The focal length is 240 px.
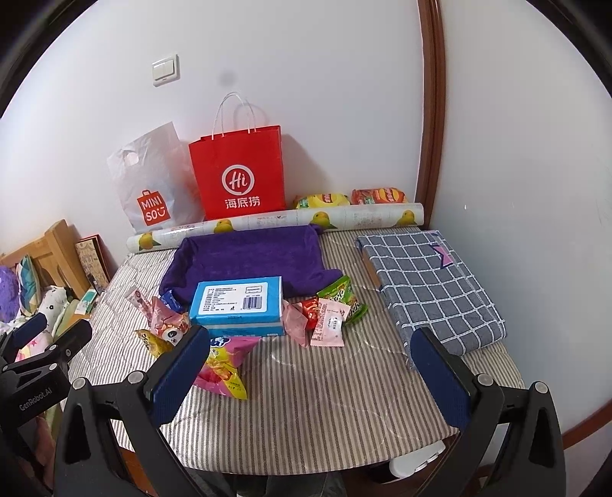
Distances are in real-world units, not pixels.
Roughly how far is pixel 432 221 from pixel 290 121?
575 millimetres

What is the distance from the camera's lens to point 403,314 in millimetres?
358

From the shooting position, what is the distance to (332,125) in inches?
23.68

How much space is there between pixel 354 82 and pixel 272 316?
0.65 m

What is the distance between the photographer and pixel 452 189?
61.0 cm

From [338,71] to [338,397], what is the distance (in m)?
0.75

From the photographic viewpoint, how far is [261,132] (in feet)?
1.60

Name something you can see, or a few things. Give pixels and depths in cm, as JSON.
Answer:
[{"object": "pink chip bag", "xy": [224, 367], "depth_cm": 28.3}, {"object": "folded checked cloth", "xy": [428, 290], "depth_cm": 41.1}, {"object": "blue box", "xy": [239, 306], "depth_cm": 35.3}]

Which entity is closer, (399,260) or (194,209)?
(399,260)

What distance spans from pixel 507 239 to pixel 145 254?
3.201 ft

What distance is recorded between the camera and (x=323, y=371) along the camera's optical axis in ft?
1.06

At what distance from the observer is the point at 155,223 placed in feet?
1.81

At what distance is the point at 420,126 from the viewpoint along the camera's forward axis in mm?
618

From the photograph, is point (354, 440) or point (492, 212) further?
point (492, 212)

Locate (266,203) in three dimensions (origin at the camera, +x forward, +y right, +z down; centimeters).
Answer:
(60.0, -11.8, -14.8)

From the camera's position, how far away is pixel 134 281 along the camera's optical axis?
48.7 centimetres

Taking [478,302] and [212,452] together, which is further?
[478,302]

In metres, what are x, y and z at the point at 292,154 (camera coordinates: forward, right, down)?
(0.644, -0.054, -0.311)
